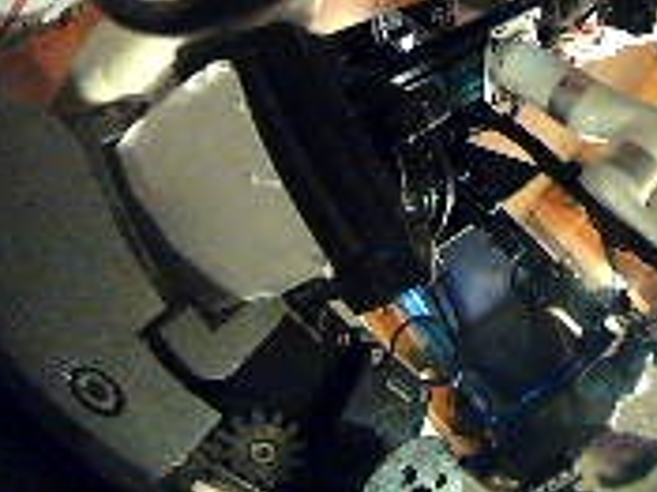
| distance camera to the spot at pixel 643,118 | 19.8 centimeters. |
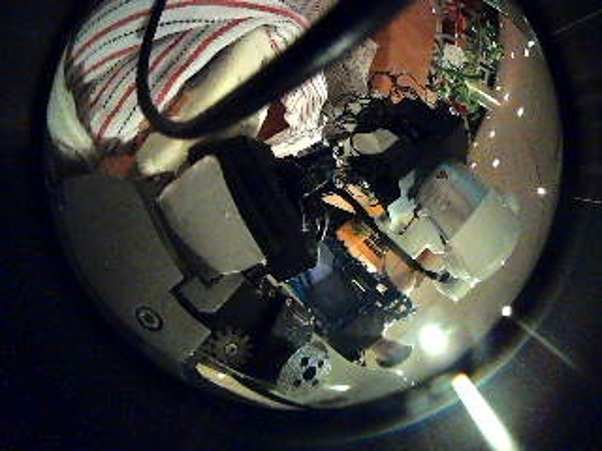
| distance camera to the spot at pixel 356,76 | 26.5 centimeters. |
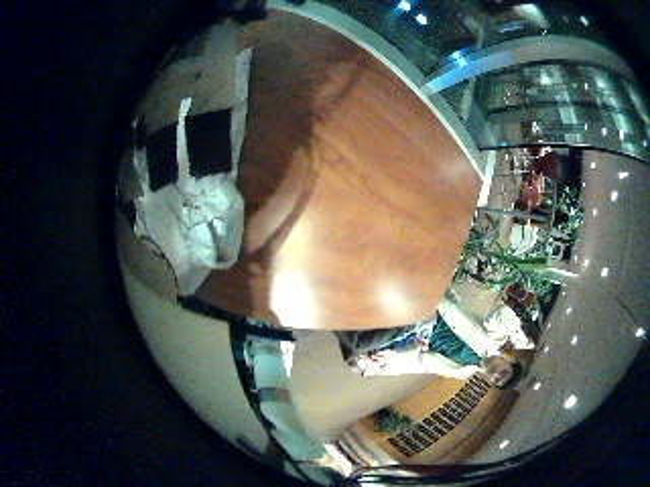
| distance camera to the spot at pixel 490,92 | 115.9 centimeters. |
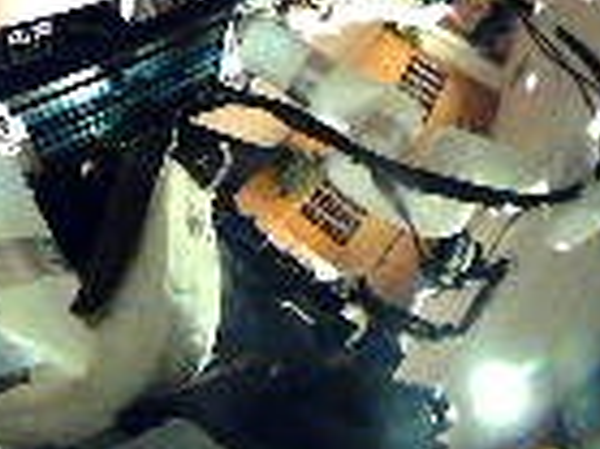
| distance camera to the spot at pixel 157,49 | 36.6 centimeters. |
